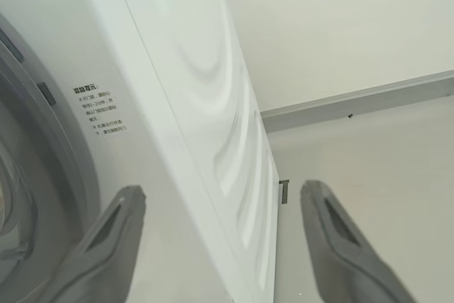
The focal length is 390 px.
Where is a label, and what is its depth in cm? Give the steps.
Pixel: (95, 99)
Edge pixels: (90, 84), (109, 134)
Span in the image = √((109 - 90)² + (134 - 84)²) = 53 px
Physical span ≈ 4.5 cm
Distance from the camera = focal length × physical span / span in the image = 390 × 4.5 / 53 = 33.1 cm
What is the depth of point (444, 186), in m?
0.74
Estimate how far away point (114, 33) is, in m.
0.30
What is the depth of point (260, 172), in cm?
68.6
